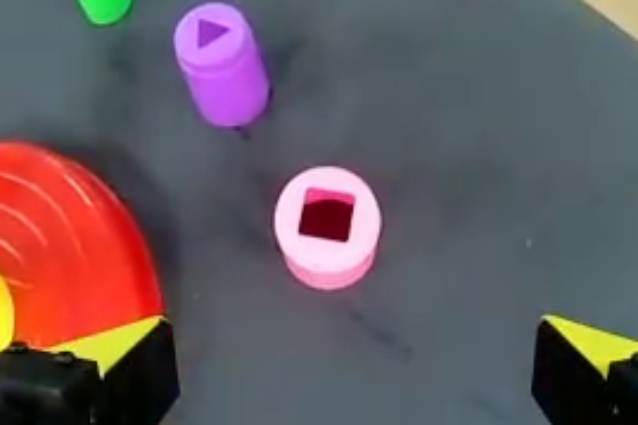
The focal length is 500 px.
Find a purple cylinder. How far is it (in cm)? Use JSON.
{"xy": [224, 60], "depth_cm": 18.5}
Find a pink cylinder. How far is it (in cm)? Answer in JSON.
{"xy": [326, 226], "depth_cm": 16.9}
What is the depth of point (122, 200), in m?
0.212
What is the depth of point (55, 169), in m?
0.193
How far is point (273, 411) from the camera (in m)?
0.184
